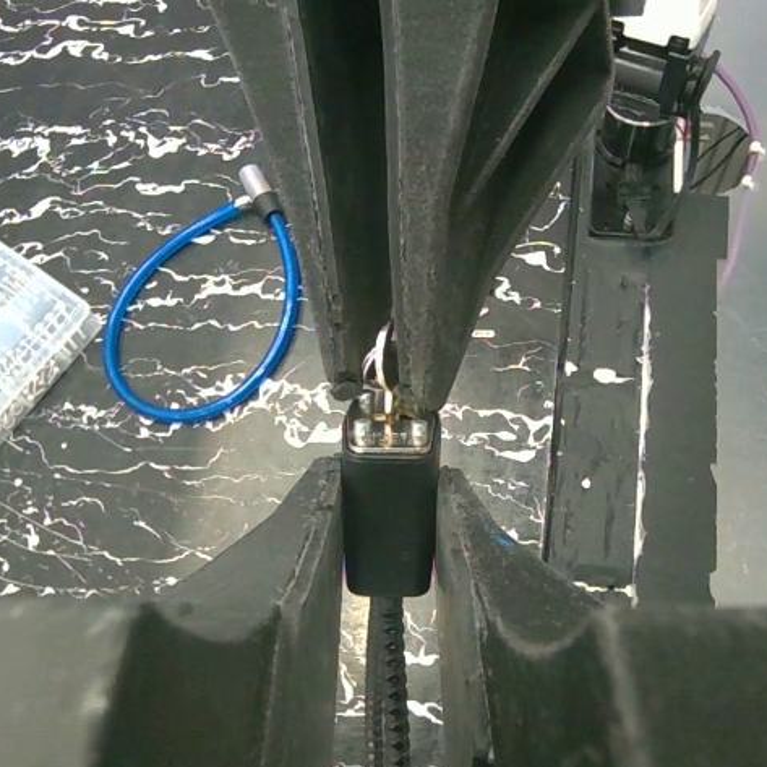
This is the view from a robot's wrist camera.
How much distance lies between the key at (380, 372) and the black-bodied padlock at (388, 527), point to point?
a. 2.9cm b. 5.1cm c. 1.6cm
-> a
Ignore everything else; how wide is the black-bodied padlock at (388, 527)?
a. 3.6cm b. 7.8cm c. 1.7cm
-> c
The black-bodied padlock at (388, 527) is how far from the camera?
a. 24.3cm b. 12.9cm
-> b
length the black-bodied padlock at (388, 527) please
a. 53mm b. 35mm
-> b
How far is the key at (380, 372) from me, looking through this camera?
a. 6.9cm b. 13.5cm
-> b
